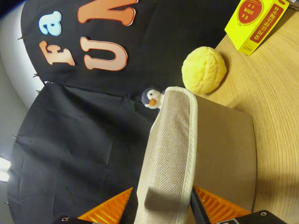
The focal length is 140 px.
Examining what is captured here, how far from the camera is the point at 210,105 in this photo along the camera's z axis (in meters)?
0.200

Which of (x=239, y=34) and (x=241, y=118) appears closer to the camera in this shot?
(x=241, y=118)

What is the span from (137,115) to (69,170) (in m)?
0.706

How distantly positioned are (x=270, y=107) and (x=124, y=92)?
102.8 centimetres

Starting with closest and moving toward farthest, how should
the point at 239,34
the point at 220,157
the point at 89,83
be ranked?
the point at 220,157
the point at 239,34
the point at 89,83

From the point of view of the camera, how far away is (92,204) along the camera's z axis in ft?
2.295

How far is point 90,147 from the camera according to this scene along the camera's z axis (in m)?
0.929

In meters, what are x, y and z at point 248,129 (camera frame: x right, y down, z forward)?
(0.173, 0.030, 0.209)

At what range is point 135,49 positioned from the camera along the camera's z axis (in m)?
0.712

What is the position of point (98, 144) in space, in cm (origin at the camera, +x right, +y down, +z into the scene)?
(-36.4, 25.3, 95.0)

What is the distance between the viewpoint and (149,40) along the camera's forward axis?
0.637 metres

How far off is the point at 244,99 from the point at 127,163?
2.800 ft

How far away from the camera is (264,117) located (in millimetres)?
201

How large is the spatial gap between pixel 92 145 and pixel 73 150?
0.517 feet

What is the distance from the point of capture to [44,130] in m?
0.930

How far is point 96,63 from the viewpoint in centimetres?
86.2

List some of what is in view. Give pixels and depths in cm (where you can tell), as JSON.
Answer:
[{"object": "yellow round sponge-like ball", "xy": [204, 69], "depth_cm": 36.0}, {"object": "wooden table", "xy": [283, 98]}, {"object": "small penguin toy", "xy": [152, 97], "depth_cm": 62.9}]

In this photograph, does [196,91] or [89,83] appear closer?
[196,91]
